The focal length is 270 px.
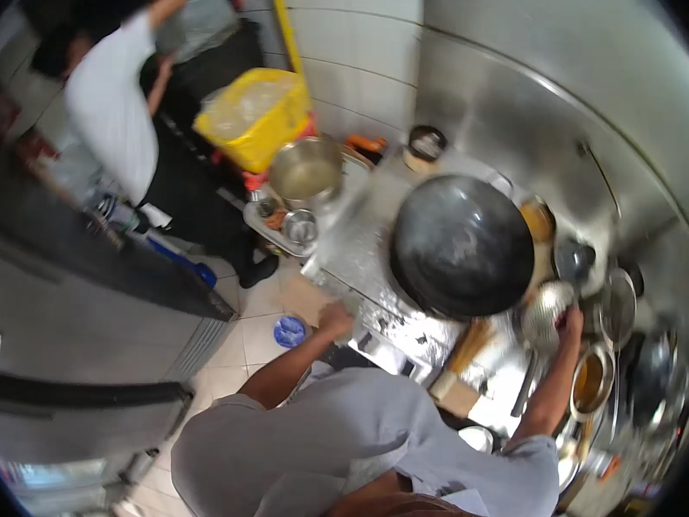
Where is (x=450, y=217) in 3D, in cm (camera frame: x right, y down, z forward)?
(30.7, -11.6, 71.7)

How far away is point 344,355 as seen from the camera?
1418 mm

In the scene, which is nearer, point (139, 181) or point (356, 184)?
point (139, 181)

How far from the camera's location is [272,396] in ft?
1.38

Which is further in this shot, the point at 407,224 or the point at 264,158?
the point at 264,158

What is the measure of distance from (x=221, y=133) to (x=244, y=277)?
3.132ft

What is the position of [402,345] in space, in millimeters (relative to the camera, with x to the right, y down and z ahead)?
(179, 267, 771)

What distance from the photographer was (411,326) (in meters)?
0.80

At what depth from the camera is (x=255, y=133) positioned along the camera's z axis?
83.2cm

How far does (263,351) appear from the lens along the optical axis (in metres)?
1.47

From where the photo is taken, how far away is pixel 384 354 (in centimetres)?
72.3

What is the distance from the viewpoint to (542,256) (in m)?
0.76

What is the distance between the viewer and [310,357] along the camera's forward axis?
1.732 feet

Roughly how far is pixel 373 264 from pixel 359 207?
221 millimetres

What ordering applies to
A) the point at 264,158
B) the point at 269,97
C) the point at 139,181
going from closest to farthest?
the point at 139,181 < the point at 269,97 < the point at 264,158

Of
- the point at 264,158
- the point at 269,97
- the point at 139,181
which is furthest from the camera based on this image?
the point at 264,158

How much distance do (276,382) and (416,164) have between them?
837 mm

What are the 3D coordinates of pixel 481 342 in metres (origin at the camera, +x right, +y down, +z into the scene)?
(0.427, 0.263, 0.717)

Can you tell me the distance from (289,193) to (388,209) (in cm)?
38.6

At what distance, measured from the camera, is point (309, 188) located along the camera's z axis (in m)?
0.99

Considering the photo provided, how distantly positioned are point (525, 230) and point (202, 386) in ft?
5.93

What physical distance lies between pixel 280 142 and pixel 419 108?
0.57m

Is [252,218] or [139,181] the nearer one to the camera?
[139,181]
